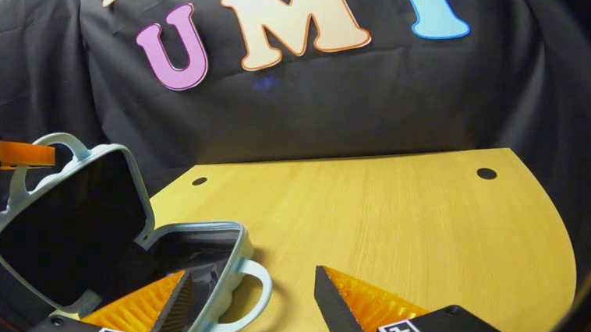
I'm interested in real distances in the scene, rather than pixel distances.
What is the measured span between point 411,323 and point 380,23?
711mm

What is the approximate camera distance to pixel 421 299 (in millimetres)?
285

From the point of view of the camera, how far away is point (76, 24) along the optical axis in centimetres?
62.1

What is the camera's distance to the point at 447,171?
1.868 feet

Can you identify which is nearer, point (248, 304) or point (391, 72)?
point (248, 304)

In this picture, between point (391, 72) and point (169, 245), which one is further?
point (391, 72)

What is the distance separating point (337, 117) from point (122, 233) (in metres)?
0.616

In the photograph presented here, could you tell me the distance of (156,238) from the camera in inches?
16.64

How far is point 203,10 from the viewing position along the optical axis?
60.2 cm

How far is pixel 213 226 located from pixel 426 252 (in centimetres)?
38.3

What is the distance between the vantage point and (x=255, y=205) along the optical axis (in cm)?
60.1

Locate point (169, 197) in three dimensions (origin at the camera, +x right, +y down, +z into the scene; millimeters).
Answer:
(-394, 115, 716)

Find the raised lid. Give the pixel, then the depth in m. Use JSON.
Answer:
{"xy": [71, 224], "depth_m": 0.239}

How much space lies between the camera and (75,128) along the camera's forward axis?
0.725 m

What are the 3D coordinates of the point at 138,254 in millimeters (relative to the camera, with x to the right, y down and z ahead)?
(-280, 188, 368)

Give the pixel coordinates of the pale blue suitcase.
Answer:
(211, 286)

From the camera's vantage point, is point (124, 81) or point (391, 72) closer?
point (391, 72)

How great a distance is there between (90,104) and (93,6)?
1.797 feet

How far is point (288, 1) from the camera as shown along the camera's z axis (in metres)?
0.563
